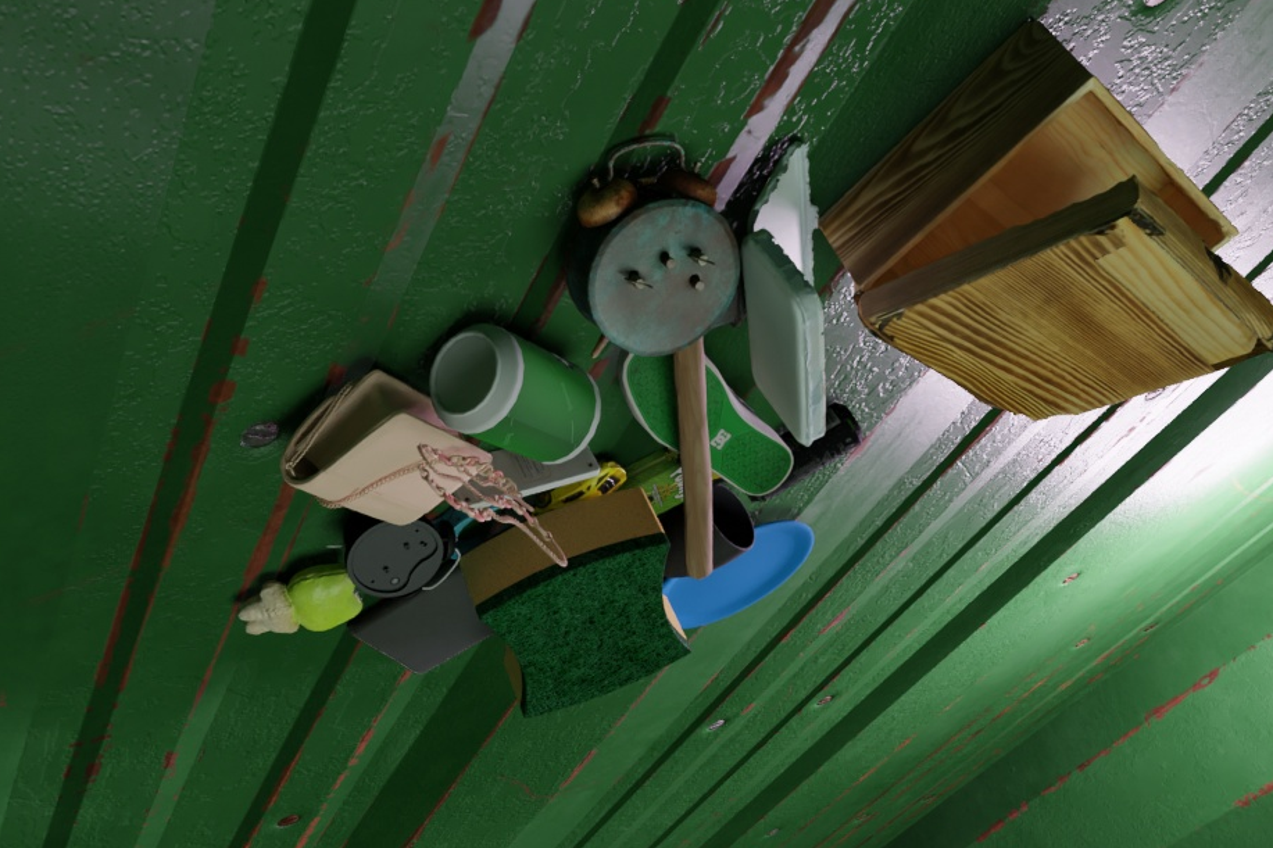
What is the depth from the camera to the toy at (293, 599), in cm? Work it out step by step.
Opposite edges: (244, 625), (355, 586)
True size across the line of sight ≈ 11.1 cm
Size in pixels = sqrt((355 - 244)^2 + (625 - 586)^2) = 118 px
Focal length ≈ 1270 px
Distance from the camera = focal length * true size / size in pixels = 1270 * 11.1 / 118 = 119.5 cm
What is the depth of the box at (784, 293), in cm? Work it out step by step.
Opposite edges: (786, 145), (803, 445)
True size across the line of sight ≈ 24.2 cm
Size in pixels = sqrt((803 - 786)^2 + (445 - 145)^2) = 300 px
Distance from the camera = focal length * true size / size in pixels = 1270 * 24.2 / 300 = 102.4 cm
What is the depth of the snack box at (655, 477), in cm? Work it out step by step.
Opposite edges: (658, 450), (657, 515)
True size across the line of sight ≈ 6.7 cm
Size in pixels = sqrt((658 - 657)^2 + (515 - 450)^2) = 65 px
Distance from the camera = focal length * true size / size in pixels = 1270 * 6.7 / 65 = 130.9 cm
